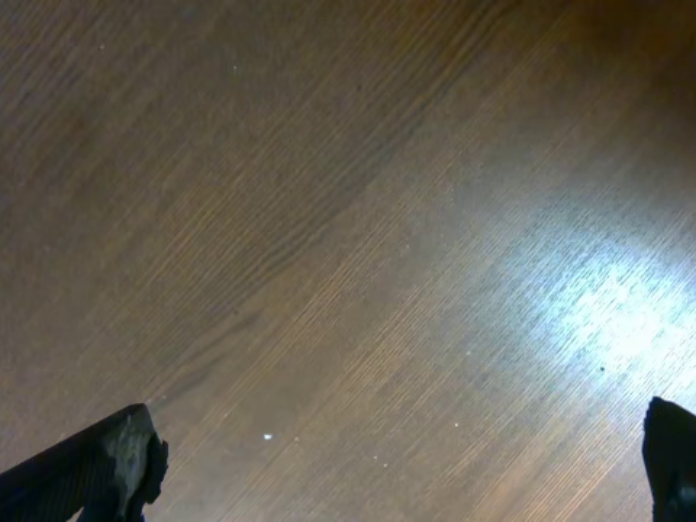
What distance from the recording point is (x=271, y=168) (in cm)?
30.2

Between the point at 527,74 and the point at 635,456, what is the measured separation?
0.298m

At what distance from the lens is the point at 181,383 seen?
32.0 cm

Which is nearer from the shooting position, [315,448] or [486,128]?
[486,128]

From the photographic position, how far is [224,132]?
11.69 inches

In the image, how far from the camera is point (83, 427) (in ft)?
1.053

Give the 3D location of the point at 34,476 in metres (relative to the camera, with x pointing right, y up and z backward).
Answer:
(-0.043, -0.030, -0.068)

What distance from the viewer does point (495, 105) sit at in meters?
0.302

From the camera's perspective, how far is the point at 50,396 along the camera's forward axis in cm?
31.7

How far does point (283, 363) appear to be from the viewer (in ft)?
1.055

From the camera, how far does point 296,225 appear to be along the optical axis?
0.308 meters

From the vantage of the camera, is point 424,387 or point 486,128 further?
point 424,387

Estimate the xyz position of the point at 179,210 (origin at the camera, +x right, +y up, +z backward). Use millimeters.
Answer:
(-105, 31, -303)

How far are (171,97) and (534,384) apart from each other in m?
0.311

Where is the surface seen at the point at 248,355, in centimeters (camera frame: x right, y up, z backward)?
(-6.6, -6.3, -32.0)

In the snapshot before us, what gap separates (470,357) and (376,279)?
0.291 feet

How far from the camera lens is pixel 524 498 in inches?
13.71

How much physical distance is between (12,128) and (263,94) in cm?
14.8

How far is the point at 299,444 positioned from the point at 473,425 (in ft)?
0.411

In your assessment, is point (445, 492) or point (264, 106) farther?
point (445, 492)

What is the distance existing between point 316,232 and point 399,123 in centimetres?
8.8
